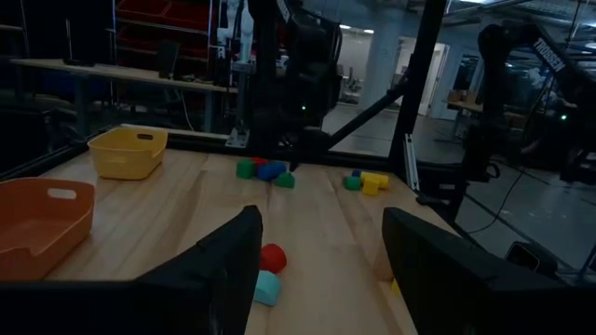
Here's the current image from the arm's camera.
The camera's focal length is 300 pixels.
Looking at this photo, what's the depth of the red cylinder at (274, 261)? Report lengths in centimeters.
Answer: about 36.2 cm
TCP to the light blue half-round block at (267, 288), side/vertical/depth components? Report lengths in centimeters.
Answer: 4.5 cm left, 16.8 cm down, 15.7 cm forward
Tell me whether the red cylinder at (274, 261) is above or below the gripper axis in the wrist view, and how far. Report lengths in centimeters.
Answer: 17.1 cm down
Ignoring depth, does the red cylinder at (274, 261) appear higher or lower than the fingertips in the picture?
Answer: lower
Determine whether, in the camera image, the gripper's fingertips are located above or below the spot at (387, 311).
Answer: above
